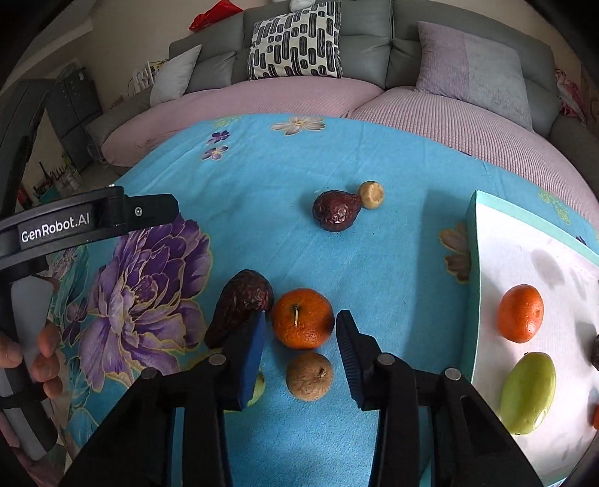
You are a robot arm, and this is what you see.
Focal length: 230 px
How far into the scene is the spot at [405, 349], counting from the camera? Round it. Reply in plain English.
Relative to the camera, the spot at [405, 349] sits at a depth of 5 in.
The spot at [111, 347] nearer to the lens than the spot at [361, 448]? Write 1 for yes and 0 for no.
0
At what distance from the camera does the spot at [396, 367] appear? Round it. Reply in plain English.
Measured from the camera, the spot at [396, 367] is 3 in away.
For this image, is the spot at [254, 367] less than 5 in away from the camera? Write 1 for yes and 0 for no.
1
